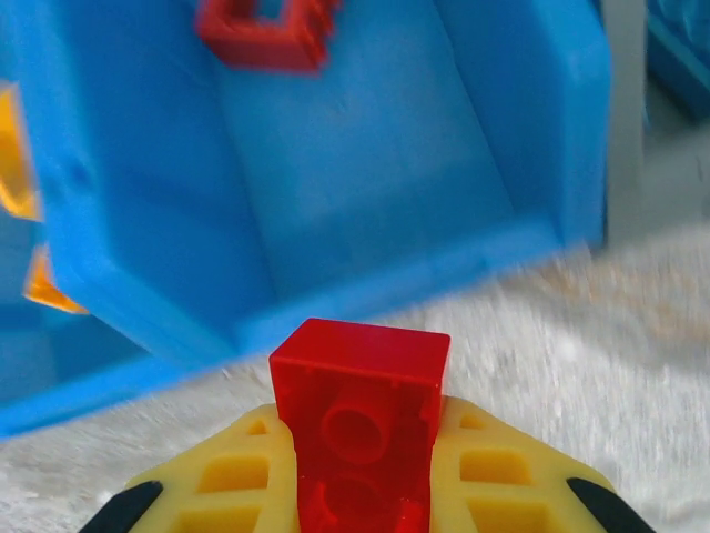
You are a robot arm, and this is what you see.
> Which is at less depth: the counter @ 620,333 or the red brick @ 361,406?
the red brick
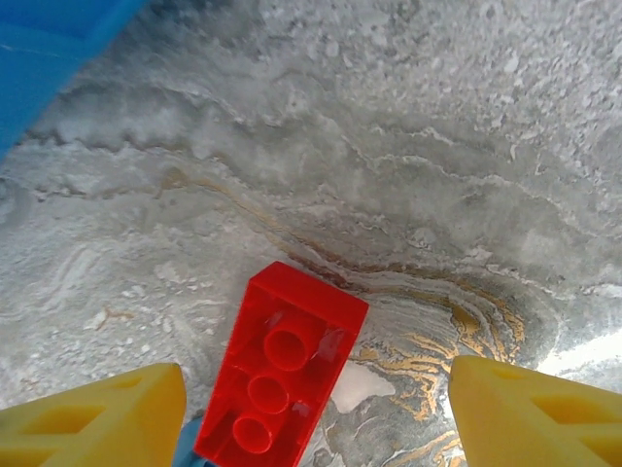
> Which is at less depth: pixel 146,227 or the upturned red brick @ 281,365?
the upturned red brick @ 281,365
